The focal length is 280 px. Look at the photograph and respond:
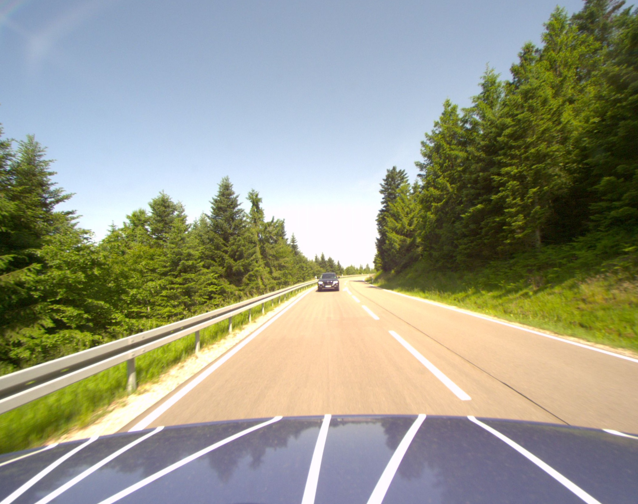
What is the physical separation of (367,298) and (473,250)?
681 centimetres

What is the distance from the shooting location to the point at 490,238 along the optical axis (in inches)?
580

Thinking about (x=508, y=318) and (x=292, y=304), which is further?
(x=292, y=304)

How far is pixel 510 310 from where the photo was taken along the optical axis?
410 inches

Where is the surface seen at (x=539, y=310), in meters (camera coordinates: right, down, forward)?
(7.84, 2.07, 9.51)

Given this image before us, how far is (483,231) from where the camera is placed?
50.1 feet

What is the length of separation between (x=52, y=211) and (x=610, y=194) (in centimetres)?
2560

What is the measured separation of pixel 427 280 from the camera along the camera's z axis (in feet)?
77.5

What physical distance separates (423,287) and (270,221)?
2256 cm

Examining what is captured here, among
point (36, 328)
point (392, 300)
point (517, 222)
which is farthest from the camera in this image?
point (392, 300)

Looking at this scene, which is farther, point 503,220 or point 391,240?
point 391,240

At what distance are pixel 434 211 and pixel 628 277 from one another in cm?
1347

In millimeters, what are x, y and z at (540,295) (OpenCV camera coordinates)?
(8657, 1713, 10511)

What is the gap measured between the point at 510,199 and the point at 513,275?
374 cm

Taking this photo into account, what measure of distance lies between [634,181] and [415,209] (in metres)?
26.0

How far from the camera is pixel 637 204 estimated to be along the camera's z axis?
9502 mm

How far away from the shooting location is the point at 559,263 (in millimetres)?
11129

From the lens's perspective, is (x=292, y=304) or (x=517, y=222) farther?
(x=292, y=304)

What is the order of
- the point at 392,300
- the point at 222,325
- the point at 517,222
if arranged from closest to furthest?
the point at 222,325 < the point at 517,222 < the point at 392,300

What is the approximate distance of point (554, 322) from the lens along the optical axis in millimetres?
8424

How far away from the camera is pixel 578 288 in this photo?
365 inches

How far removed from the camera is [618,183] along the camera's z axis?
9.34 m

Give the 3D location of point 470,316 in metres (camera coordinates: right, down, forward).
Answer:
(5.70, 2.43, 10.17)
